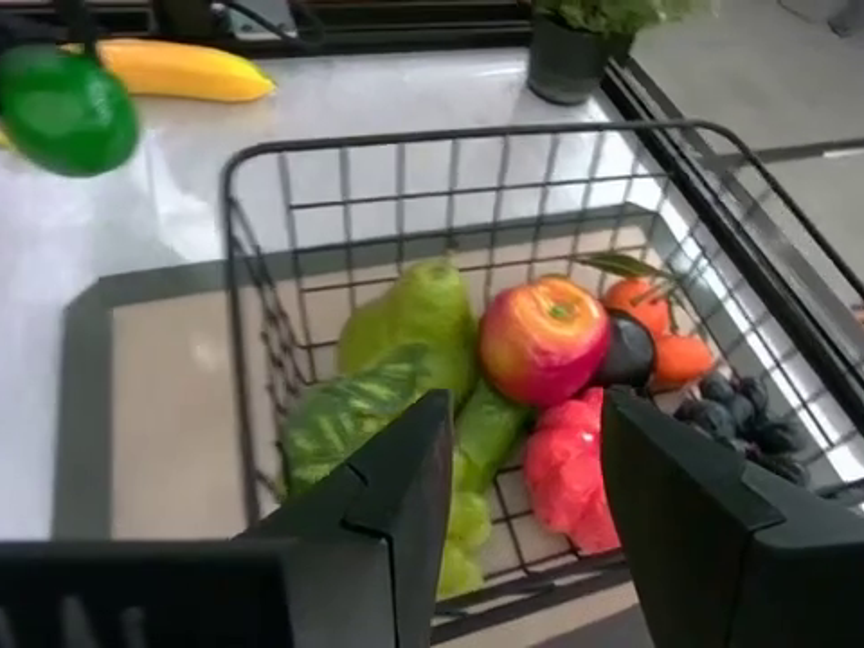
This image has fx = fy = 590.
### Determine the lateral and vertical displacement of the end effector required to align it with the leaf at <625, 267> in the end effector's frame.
Right by 77 mm; down by 42 mm

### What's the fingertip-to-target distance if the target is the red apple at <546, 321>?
Approx. 167 mm

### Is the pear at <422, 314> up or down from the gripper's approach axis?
Down

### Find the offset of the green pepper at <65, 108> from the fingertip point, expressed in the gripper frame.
Left by 238 mm; up by 52 mm; forward by 237 mm

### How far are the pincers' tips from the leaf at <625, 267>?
Approx. 272 mm

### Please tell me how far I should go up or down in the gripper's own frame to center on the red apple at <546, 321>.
Down by 42 mm

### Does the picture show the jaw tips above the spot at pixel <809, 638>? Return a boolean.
True

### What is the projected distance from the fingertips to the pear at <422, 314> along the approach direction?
Approx. 163 mm

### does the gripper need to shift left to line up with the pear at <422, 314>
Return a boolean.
True

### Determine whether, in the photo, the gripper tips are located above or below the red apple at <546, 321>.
Below

